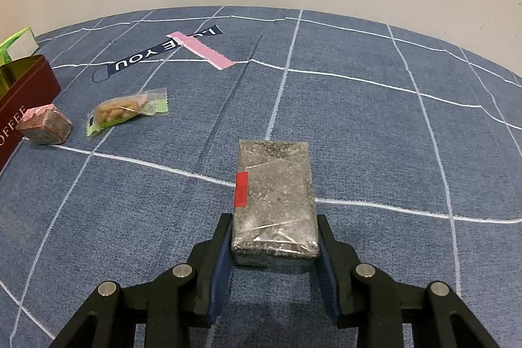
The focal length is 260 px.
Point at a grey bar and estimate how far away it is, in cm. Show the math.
Location: (273, 200)
Endpoints: (234, 203), (315, 203)
Size in pixels = 315 - 234 = 81 px
True size: about 3.5 cm
Distance = focal length * true size / size in pixels = 260 * 3.5 / 81 = 11.2 cm
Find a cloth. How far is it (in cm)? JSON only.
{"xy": [398, 146], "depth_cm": 16.3}
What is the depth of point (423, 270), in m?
0.109
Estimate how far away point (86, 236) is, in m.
0.116
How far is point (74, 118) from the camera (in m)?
0.183
